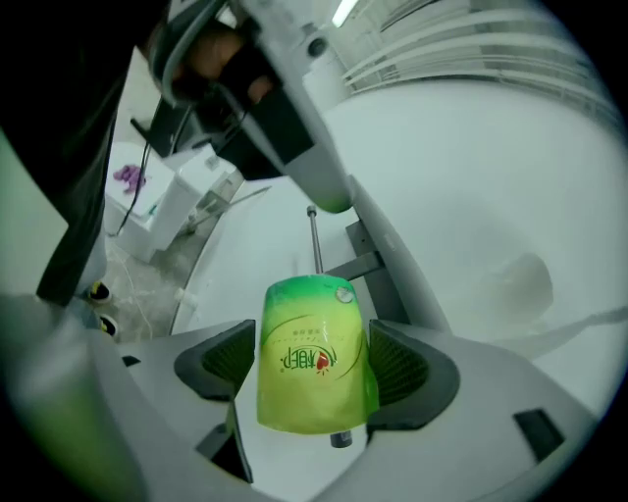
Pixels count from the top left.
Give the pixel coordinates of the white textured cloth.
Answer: not found
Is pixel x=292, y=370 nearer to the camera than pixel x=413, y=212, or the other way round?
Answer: pixel x=292, y=370
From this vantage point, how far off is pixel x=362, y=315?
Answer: 18.0 cm
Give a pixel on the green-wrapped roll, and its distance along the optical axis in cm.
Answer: x=315, y=315, 8.8 cm
